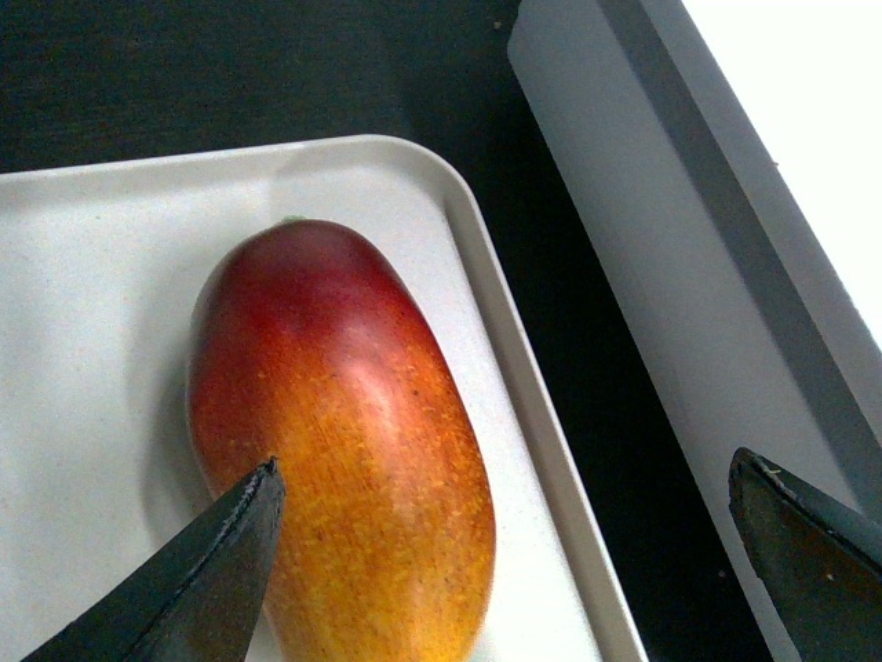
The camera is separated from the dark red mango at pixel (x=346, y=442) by 10.8cm.
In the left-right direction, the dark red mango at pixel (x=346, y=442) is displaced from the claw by 3.0cm left.
